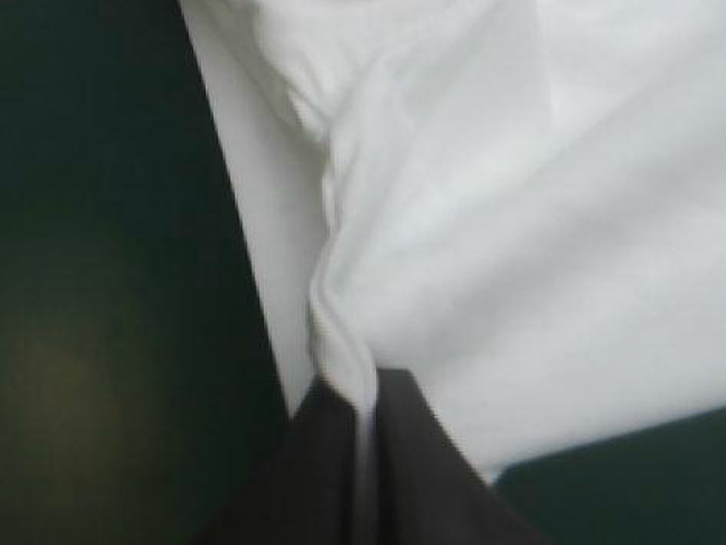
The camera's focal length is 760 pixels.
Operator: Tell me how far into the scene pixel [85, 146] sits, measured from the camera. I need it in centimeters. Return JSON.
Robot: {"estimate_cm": 18.5}
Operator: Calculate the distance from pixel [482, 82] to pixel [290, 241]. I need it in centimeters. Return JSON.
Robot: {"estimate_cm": 5.6}
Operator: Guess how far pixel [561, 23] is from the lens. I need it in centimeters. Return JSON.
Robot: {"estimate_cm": 17.2}
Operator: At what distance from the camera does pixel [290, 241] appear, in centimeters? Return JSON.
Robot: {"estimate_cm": 17.2}
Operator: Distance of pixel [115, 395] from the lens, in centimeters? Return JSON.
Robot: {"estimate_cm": 18.7}
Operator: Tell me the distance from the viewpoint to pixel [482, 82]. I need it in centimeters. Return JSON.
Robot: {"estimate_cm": 16.6}
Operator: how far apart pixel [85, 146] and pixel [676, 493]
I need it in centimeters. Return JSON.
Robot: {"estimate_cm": 16.4}
